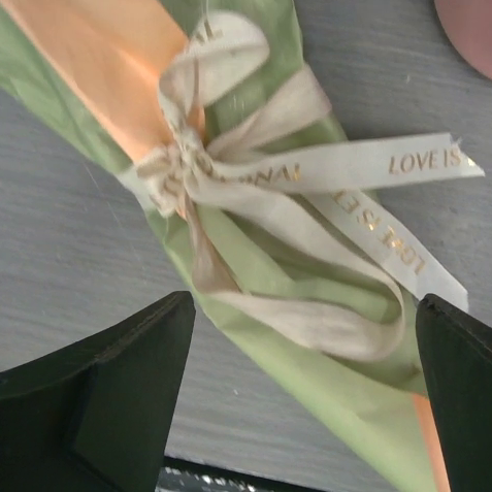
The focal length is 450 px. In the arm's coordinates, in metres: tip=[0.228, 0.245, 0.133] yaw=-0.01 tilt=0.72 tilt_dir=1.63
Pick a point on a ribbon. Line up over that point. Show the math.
Ribbon: at (237, 179)
Where the gripper would land: (313, 261)
Error right in the image: about -0.037 m
Error up in the image: about 0.041 m
Image right, in the arm's axes = (cos(yaw), sin(yaw)) = (cos(-0.01), sin(-0.01)) = (1.000, -0.010)
Image up, in the arm's axes = (-sin(yaw), cos(yaw)) = (0.010, 1.000)
Move = error right * image right + error up * image up = -0.037 * (1.000, -0.010) + 0.041 * (0.010, 1.000) = (-0.037, 0.041) m
Target = tip + move = (0.228, 0.245) + (-0.037, 0.041) = (0.191, 0.286) m
Length of the move = sqrt((-0.037)^2 + 0.041^2) = 0.055 m
Already lined up (within 0.02 m)? 0.055 >= 0.02, so no
